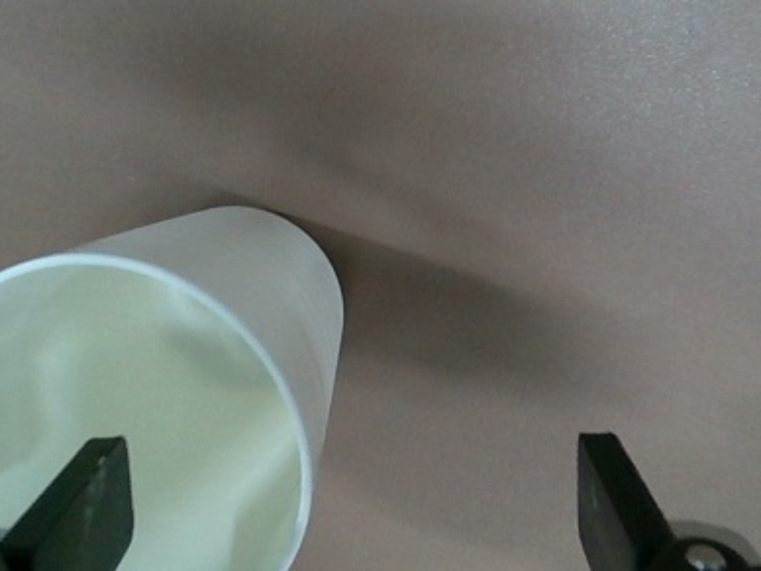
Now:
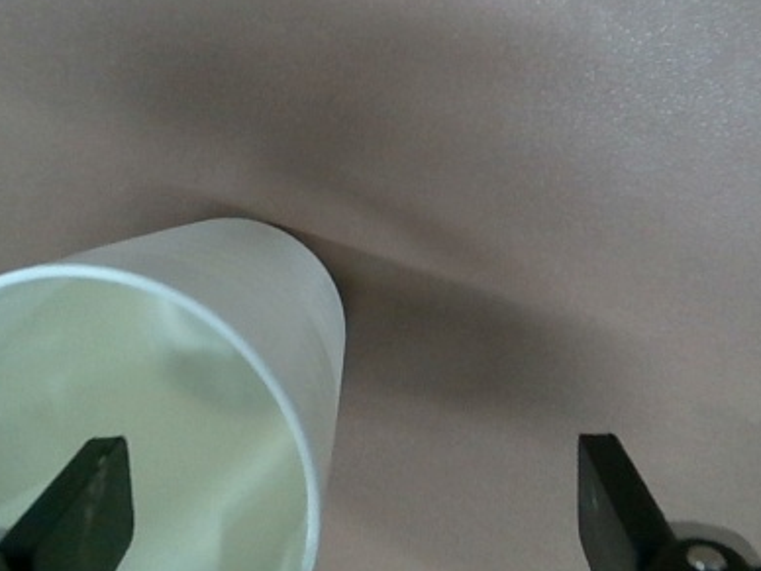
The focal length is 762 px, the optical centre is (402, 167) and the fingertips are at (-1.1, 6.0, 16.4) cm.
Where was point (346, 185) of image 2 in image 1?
[346, 174]
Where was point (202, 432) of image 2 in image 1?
[209, 407]
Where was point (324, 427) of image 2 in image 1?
[318, 411]
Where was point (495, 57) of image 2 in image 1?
[483, 53]
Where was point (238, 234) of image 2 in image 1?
[242, 223]
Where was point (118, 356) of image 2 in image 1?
[129, 337]
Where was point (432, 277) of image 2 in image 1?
[427, 261]
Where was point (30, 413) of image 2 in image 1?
[46, 390]
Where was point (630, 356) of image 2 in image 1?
[614, 336]
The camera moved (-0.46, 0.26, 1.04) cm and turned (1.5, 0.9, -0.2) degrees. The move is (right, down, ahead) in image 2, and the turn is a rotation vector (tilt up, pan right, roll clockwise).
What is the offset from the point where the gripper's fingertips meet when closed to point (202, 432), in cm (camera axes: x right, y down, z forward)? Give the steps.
In image 1: (209, 407)
Lens distortion: small
With the camera's turn undone = (209, 407) rotated by (-1.5, -0.9, 0.2) degrees = (194, 429)
Shift in x = 194 - 202 = -8 px, too small to triangulate
Estimated depth ≈ 19.4 cm
Right of the camera = (x - centre x) * depth / focal length = (202 - 402) * 19.4 / 762 = -5.1 cm
Down from the camera = (y - centre y) * depth / focal length = (432 - 167) * 19.4 / 762 = 6.7 cm
From the fingertips = (right, down, depth) - fingertips = (-5.1, 6.7, 19.4) - (-1.1, 6.0, 16.4) = (-4.0, 0.7, 3.0) cm
Between the fingers? no
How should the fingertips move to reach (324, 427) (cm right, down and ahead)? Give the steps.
In image 1: (318, 411)
Lens distortion: small
With the camera's turn undone = (318, 411) rotated by (-1.5, -0.9, 0.2) degrees = (304, 433)
Shift in x = 304 - 324 = -20 px
Pixels from centre = 304 - 402 = -98 px
Depth = (focal length * move right - pixels from centre * move ahead) / shift = (762 * (-0.46) - (-98) * 1.04) / (-20) = (-350.52 - (-101.92)) / (-20) = -248.6 / (-20) = 12.4 cm
Right of the camera = (x - centre x) * depth / focal length = (324 - 402) * 12.4 / 762 = -1.3 cm
Down from the camera = (y - centre y) * depth / focal length = (427 - 167) * 12.4 / 762 = 4.2 cm
From the fingertips = (right, down, depth) - fingertips = (-1.3, 4.2, 12.4) - (-1.1, 6.0, 16.4) = (-0.2, -1.8, -4.0) cm
Between the fingers? no
